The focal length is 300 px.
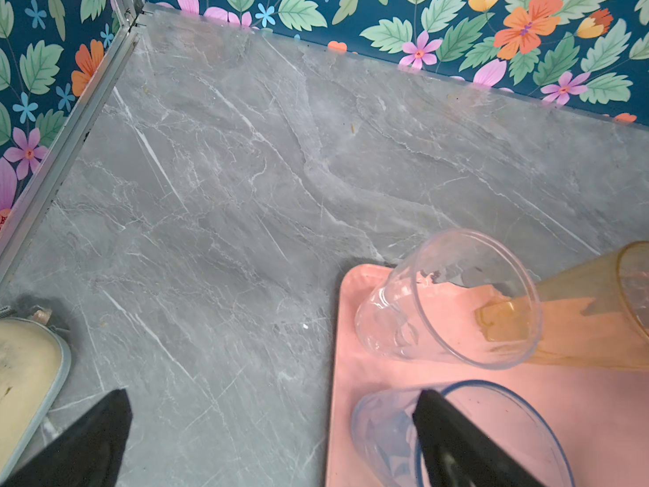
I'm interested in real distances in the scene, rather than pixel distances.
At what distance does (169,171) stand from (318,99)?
0.760 feet

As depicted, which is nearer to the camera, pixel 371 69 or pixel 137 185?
pixel 137 185

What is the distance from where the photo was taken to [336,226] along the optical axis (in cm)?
35.8

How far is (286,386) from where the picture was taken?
0.923 ft

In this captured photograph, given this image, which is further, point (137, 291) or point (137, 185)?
point (137, 185)

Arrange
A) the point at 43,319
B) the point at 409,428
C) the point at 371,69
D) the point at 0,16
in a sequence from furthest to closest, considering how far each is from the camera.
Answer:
1. the point at 371,69
2. the point at 0,16
3. the point at 43,319
4. the point at 409,428

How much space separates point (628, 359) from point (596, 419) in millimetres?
151

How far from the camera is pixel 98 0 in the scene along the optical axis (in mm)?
376

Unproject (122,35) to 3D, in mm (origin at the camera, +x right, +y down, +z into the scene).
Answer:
(-311, -300, 407)

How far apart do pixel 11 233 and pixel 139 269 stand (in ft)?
0.54

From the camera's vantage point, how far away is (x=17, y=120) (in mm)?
290

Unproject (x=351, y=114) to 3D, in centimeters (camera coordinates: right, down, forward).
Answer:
(3.5, -17.4, 43.4)

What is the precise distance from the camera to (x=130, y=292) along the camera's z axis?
0.890ft

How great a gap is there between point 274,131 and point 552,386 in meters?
0.41

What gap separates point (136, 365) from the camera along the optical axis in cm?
25.2

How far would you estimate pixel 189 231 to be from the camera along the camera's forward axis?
30.9cm

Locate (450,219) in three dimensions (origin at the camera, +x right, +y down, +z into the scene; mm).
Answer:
(155, -29, 403)

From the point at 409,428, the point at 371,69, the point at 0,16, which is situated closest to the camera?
the point at 409,428

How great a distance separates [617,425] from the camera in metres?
0.35

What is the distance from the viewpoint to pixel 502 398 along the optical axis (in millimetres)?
185

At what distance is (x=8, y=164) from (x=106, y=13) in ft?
0.87

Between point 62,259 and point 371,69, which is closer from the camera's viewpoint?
point 62,259

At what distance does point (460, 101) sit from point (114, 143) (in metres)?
0.50
